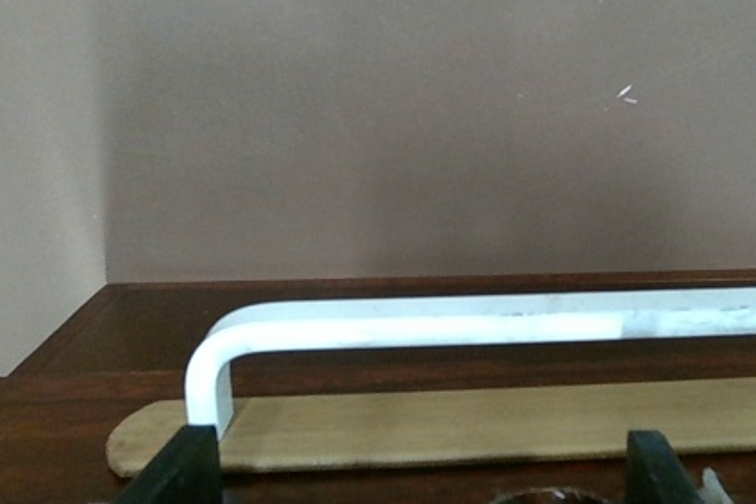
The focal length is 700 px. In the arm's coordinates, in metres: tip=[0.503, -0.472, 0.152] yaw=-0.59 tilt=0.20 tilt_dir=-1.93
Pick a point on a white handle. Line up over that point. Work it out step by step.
White handle: at (488, 319)
Where the gripper would land: (421, 468)
Offset right in the picture ≈ 0.017 m
Offset up in the picture ≈ 0.036 m
Picture right, in the arm's axes = (cos(yaw), sin(yaw)) = (cos(-0.59), sin(-0.59)) = (0.831, -0.556)
Picture up, in the arm's axes = (-sin(yaw), cos(yaw)) = (0.556, 0.831)
Move = offset right × picture right + offset up × picture up = 0.017 × (0.831, -0.556) + 0.036 × (0.556, 0.831) = (0.034, 0.020) m
Target = tip + move = (0.503, -0.472) + (0.034, 0.020) = (0.537, -0.452) m
Distance to move = √(0.034² + 0.020²) = 0.039 m
Lined up already (within 0.02 m)? 0.039 ≥ 0.02, so no
